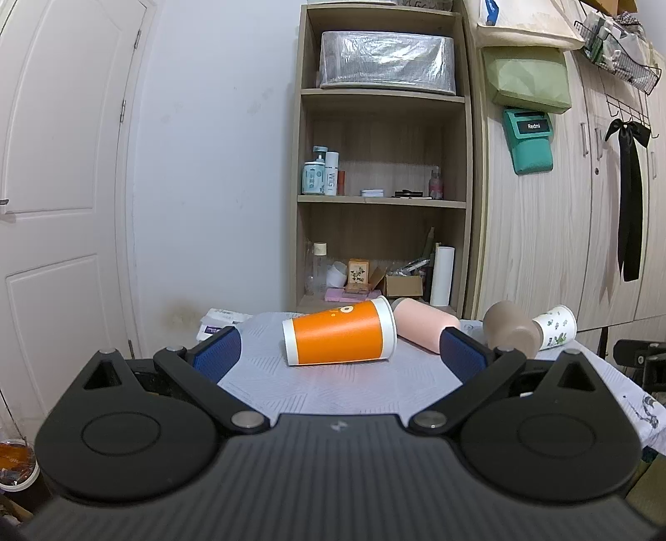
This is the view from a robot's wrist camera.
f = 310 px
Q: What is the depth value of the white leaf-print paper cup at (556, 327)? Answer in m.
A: ~0.390 meters
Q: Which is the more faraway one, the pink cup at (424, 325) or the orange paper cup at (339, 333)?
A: The pink cup
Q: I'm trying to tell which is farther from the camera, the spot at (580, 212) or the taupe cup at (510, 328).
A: The spot at (580, 212)
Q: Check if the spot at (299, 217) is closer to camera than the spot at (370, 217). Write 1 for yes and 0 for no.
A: 1
